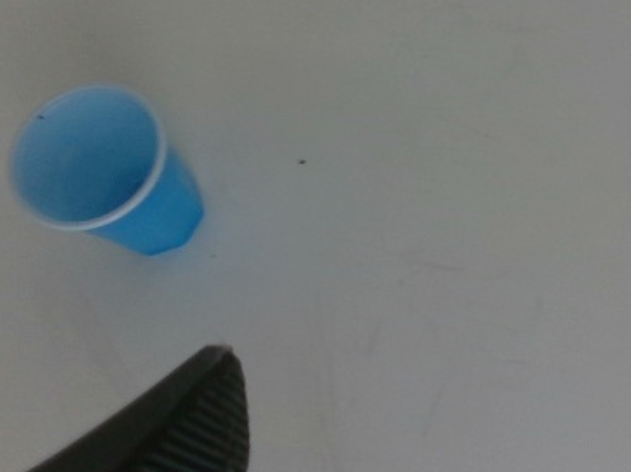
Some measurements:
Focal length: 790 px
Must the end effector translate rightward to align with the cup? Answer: no
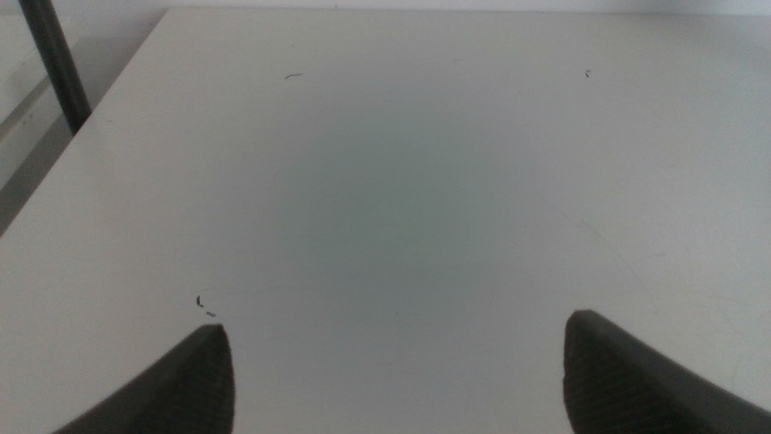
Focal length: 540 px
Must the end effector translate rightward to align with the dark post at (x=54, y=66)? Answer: no
